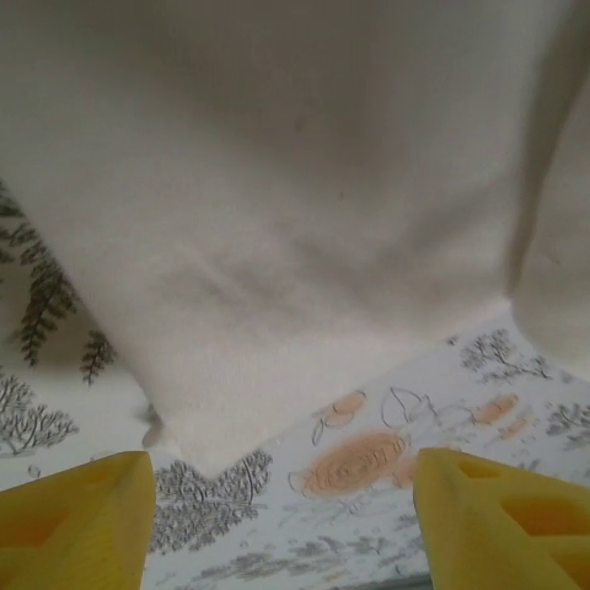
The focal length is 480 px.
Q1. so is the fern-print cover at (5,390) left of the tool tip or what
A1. yes

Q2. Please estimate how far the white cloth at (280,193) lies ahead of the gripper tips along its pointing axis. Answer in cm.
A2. Roughly 1.8 cm ahead of the tips.

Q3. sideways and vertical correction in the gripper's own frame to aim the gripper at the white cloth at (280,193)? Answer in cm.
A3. It's 0.1 cm to the left and 5.0 cm up in the gripper's frame.

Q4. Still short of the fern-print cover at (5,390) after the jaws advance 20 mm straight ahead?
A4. no

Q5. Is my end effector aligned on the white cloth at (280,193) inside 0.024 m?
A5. no

